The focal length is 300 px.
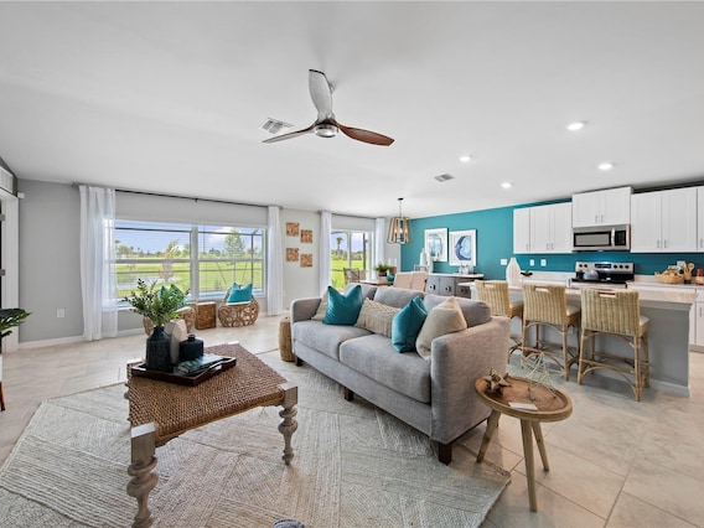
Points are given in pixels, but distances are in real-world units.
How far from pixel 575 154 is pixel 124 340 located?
21.0 feet

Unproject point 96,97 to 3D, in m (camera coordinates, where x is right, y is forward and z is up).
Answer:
(-1.87, 2.24, 1.22)

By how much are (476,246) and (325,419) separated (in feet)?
18.7

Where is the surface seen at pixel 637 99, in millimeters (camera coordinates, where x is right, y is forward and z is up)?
(2072, 2159, 1190)

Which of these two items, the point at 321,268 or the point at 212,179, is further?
the point at 321,268

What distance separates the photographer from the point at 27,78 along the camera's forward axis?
6.68ft

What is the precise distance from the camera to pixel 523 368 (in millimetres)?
3182

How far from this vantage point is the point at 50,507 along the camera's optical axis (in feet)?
5.02

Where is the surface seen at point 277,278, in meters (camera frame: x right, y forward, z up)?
(-1.55, 6.30, -0.30)

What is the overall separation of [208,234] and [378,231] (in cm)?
427

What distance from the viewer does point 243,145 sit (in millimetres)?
3221

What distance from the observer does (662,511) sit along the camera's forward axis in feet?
4.76

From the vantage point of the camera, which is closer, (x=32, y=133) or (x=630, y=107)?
(x=630, y=107)

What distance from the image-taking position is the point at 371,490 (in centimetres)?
161

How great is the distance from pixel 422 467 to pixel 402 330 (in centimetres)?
88

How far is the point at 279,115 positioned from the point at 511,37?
5.61ft

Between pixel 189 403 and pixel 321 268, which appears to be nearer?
pixel 189 403

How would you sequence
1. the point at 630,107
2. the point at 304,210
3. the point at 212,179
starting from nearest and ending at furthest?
1. the point at 630,107
2. the point at 212,179
3. the point at 304,210

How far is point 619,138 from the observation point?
2835mm

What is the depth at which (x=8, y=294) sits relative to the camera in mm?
3954

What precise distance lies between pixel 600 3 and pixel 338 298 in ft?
8.92

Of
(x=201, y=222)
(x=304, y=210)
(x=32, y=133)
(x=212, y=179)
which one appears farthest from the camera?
(x=304, y=210)

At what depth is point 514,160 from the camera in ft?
11.6
